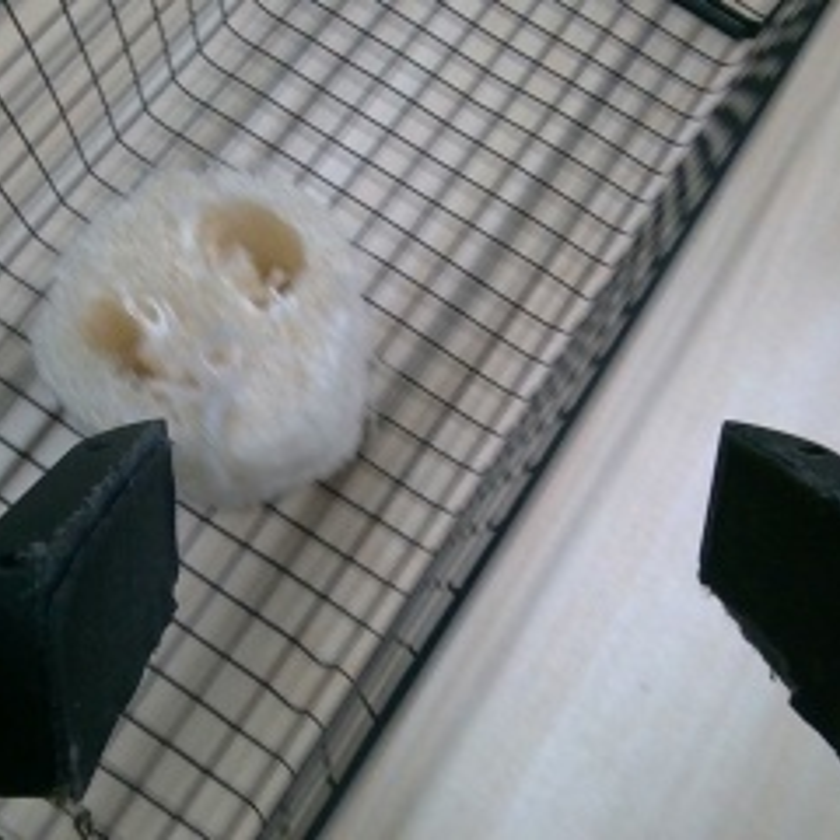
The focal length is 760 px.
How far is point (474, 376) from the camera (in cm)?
22.7
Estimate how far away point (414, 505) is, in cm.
21.6
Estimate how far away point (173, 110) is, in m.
0.238
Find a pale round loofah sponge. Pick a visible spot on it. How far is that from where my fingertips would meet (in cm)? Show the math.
Where the fingertips would meet: pixel (443, 463), depth ~ 11.2 cm
Pale round loofah sponge: pixel (201, 327), depth ~ 13.5 cm
Ahead = object depth - fingertip depth = 13.5 - 11.2 = 2.3 cm
Right of the fingertips ~ -4.1 cm
Down from the fingertips ~ -2.3 cm
Straight-line distance = sqrt(ahead**2 + right**2 + down**2) = sqrt(2.3**2 + (-4.1)**2 + (-2.3)**2) = 5.2 cm
